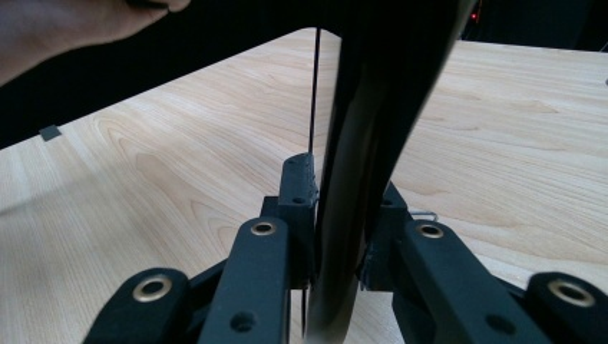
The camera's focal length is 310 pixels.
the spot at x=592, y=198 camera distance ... 20.2 cm.
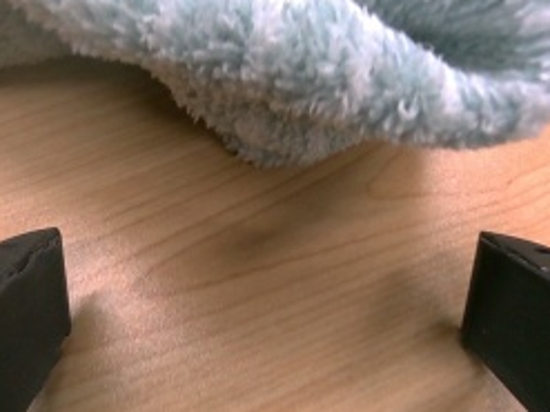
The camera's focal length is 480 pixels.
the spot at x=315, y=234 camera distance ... 10.8 cm.
